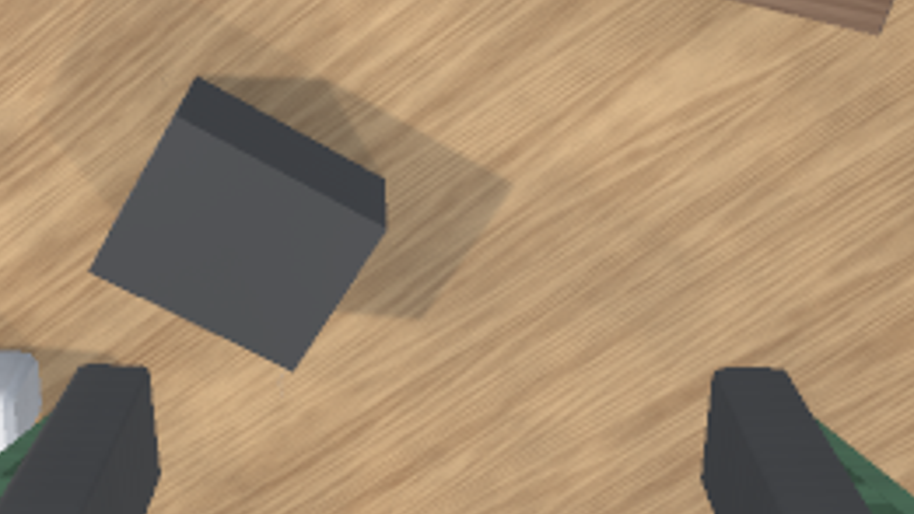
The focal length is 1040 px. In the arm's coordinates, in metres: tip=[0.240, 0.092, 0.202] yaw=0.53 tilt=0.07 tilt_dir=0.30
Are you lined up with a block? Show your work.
Block: at (243, 225)
Spot straight below the gripper: (389, 54)
Offset right in the picture ≈ -0.039 m
Offset up in the picture ≈ -0.035 m
Picture right, in the arm's axes = (cos(yaw), sin(yaw)) = (cos(0.53), sin(0.53)) = (0.863, 0.506)
Picture up, in the arm's axes = (-sin(yaw), cos(yaw)) = (-0.506, 0.863)
Move = offset right × picture right + offset up × picture up = -0.039 × (0.863, 0.506) + (-0.035) × (-0.506, 0.863) = (-0.016, -0.050) m
Target = tip + move = (0.240, 0.092) + (-0.016, -0.050) = (0.224, 0.042) m
Length of the move = √((-0.016)² + (-0.050)²) = 0.052 m
Lined up (within 0.02 m)? 0.052 ≥ 0.02, so no
